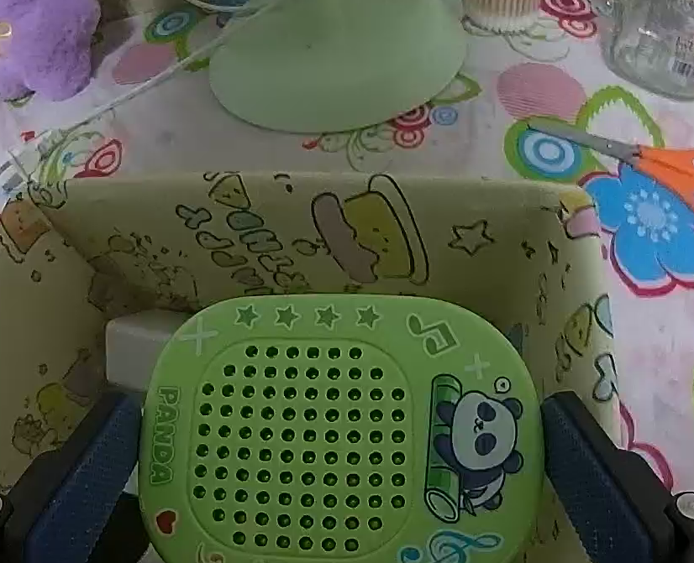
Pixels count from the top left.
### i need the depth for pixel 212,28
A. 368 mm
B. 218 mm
A

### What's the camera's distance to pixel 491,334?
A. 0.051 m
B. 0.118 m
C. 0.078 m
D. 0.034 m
B

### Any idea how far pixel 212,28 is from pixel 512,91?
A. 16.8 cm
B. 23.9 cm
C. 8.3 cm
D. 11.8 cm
B

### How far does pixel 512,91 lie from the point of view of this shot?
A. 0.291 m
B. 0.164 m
A

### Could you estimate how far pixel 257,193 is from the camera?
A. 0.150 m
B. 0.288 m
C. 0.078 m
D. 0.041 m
A

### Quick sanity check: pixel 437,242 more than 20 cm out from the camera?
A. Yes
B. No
B

